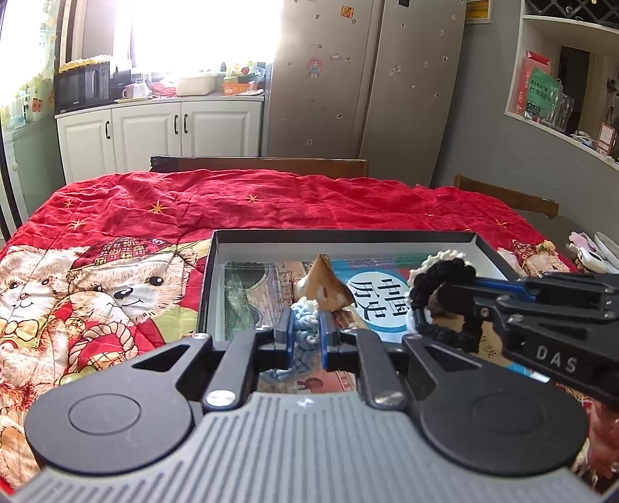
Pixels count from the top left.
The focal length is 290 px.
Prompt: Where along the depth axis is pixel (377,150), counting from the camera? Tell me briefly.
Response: Looks like 1324 mm.

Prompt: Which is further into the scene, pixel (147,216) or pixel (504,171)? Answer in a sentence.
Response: Pixel (504,171) is farther.

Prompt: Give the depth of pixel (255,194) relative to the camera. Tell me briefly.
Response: 403 mm from the camera.

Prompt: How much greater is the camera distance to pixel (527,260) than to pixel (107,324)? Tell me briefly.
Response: by 166 mm

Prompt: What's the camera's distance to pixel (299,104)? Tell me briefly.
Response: Around 1151 mm.

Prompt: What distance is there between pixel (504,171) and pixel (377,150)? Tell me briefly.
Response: Roughly 625 mm in a straight line.

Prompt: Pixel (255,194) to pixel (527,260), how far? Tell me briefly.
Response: Roughly 440 mm.

